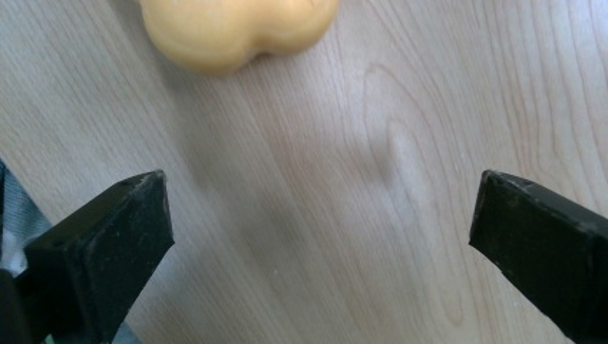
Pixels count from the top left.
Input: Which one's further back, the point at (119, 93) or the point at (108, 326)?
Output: the point at (119, 93)
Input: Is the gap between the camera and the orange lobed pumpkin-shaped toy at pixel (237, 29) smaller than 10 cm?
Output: yes
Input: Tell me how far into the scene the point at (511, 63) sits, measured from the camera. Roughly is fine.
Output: 12 cm
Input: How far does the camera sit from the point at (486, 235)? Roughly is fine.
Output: 8 cm
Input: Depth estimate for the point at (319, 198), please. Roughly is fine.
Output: 12 cm
